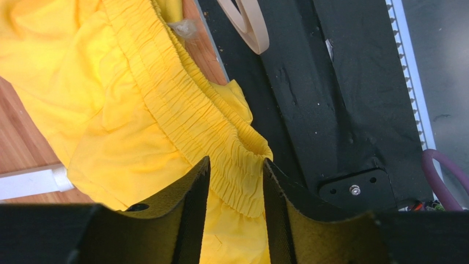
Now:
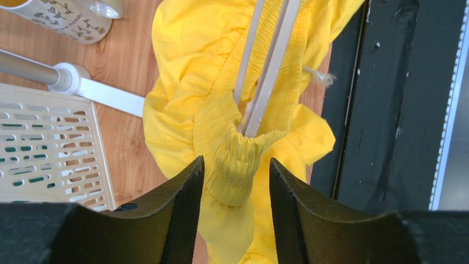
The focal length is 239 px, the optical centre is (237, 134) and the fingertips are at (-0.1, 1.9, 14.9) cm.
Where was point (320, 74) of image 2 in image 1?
[181, 25]
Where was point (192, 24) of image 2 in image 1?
out of view
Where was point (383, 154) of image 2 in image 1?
[325, 84]
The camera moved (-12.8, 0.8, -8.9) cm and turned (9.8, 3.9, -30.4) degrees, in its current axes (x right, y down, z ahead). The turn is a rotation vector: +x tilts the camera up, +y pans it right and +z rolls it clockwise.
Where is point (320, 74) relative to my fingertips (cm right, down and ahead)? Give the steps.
Same point in image 1: (181, 25)
Lens distortion: small
Without the rotation = (181, 25) rotated by (-9.8, -3.9, 30.4) degrees = (218, 53)
Disparity in x = 218 - 320 = -102 px
Pixels from centre = 218 - 237 = -19 px
Depth = (focal length * move right - pixels from centre * move ahead) / disparity = (239 * (-12.8) - (-19) * (-8.9)) / (-102) = (-3059.2 - 169.1) / (-102) = -3228.3 / (-102) = 31.7 cm
Right of the camera = (x - centre x) * depth / focal length = (320 - 237) * 31.7 / 239 = 11.0 cm
Down from the camera = (y - centre y) * depth / focal length = (74 - 134) * 31.7 / 239 = -8.0 cm
From the fingertips = (right, down, depth) - fingertips = (11.0, -8.0, 31.7) - (-0.1, 1.9, 14.9) = (11.1, -9.9, 16.8) cm
Would the fingertips close on that exact spot? no
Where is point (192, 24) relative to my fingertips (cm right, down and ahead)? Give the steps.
Same point in image 1: out of view, so can't triangulate
Depth ≈ 30.2 cm
Right of the camera ≈ -5.8 cm
Down from the camera ≈ -14.0 cm
From the fingertips = (right, down, depth) - fingertips = (-5.8, -14.0, 30.2) - (-0.1, 1.9, 14.9) = (-5.7, -15.9, 15.3) cm
Would the fingertips close on that exact spot? no
